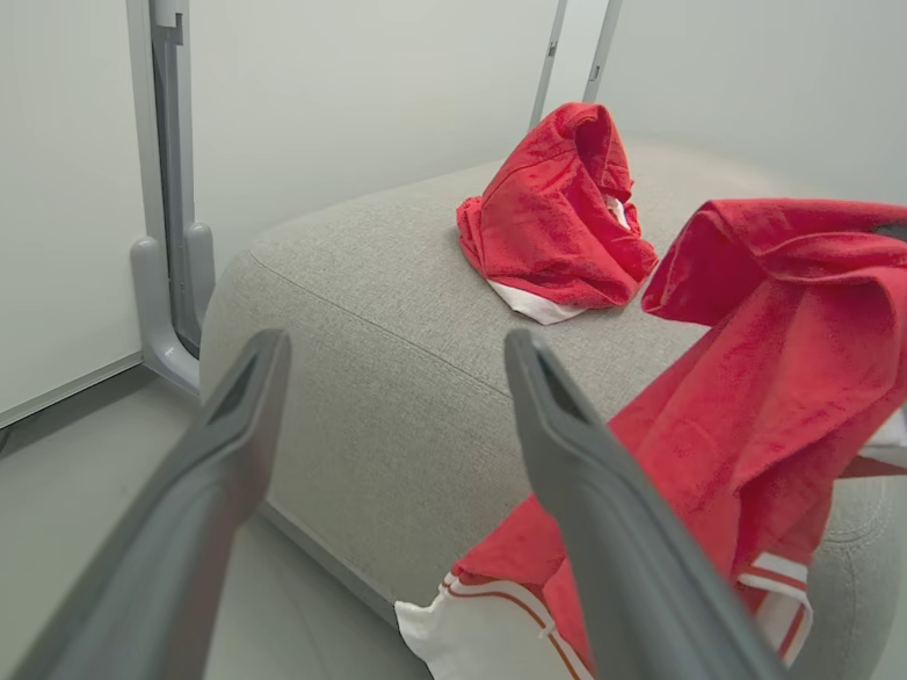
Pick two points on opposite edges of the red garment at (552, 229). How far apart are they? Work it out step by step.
True span: about 13.0 cm
Edge pixels: (524, 138), (576, 306)
Apparent span = sqrt((576 - 524)^2 + (306 - 138)^2) = 176 px
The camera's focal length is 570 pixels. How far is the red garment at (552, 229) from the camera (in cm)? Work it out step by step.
Depth = focal length * true span / apparent span = 570 * 13.0 / 176 = 42.1 cm
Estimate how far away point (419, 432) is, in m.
0.387
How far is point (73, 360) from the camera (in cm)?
69.2
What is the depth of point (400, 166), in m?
1.106
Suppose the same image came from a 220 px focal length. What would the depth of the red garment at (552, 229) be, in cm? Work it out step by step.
Depth = focal length * true span / apparent span = 220 * 13.0 / 176 = 16.2 cm
